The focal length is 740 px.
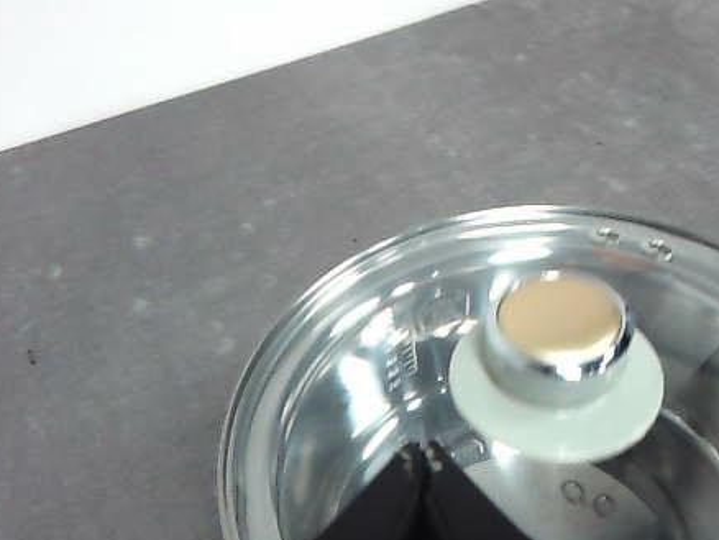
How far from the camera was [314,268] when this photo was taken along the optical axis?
0.556 metres

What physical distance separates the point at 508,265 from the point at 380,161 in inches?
12.67

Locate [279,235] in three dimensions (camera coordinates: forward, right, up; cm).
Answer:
(58.9, -6.1, 2.6)

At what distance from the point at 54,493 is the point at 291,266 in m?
0.218

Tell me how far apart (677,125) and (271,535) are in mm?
532

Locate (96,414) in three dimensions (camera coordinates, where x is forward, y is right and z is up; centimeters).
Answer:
(47.7, -16.3, -9.1)

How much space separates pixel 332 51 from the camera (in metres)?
0.806

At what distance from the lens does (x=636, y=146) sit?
24.39 inches

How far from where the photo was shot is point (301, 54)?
0.802 meters

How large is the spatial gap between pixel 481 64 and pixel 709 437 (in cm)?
51.2

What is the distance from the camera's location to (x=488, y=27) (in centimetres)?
81.0

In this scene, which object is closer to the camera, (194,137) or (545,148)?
(545,148)

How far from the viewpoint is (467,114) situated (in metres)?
0.685

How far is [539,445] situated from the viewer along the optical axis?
0.727ft

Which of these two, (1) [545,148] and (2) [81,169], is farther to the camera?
(2) [81,169]

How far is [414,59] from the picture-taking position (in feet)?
2.538

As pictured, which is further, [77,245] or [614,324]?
[77,245]
